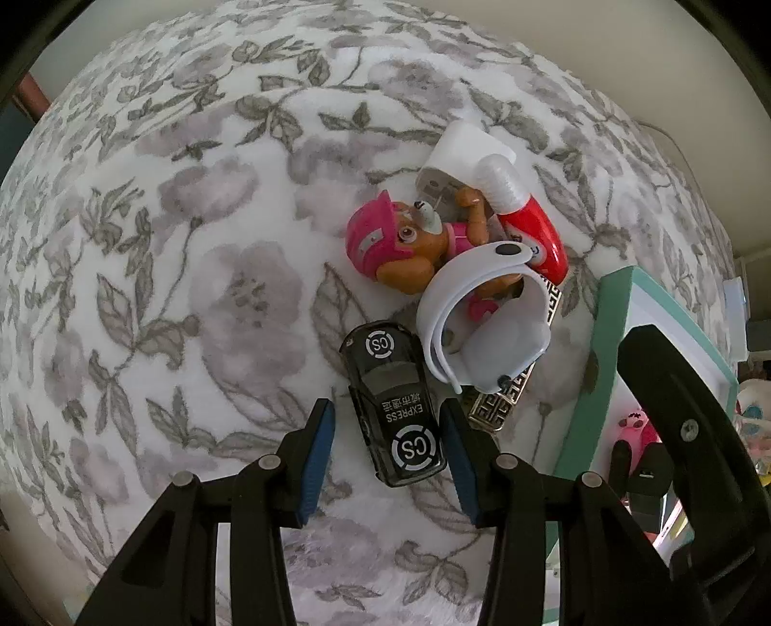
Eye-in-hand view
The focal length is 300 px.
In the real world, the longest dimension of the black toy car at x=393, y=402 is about 6.9 centimeters.
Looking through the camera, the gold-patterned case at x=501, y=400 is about 12.5 centimeters away.
